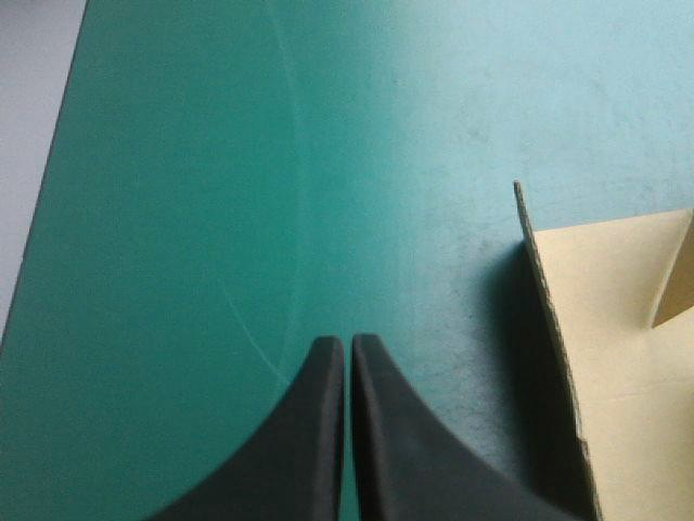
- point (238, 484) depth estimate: 65 mm.
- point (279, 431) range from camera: 79 mm.
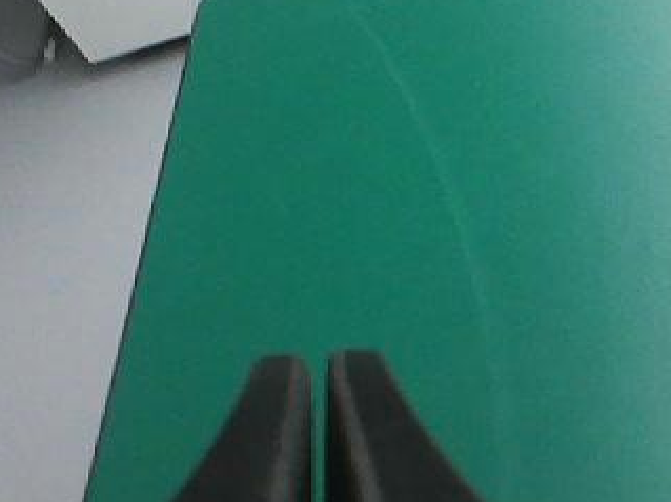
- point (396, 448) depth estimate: 96 mm.
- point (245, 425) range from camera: 100 mm.
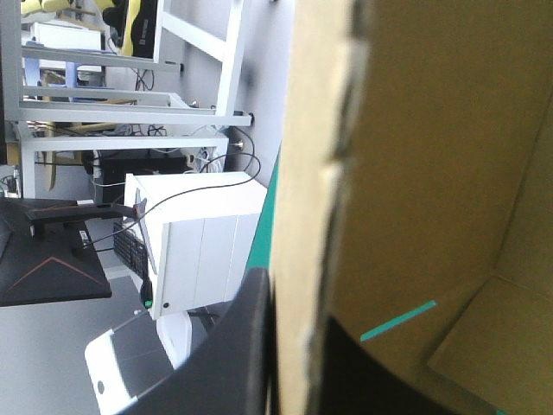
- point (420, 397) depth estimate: 62 mm.
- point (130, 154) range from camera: 2108 mm.
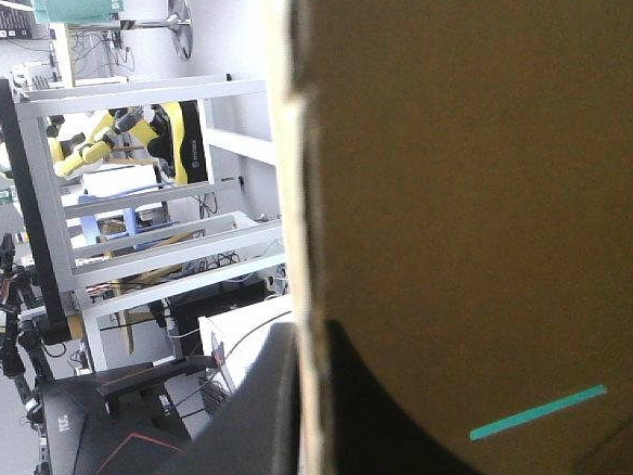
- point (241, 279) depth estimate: 2333 mm.
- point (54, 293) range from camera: 1819 mm.
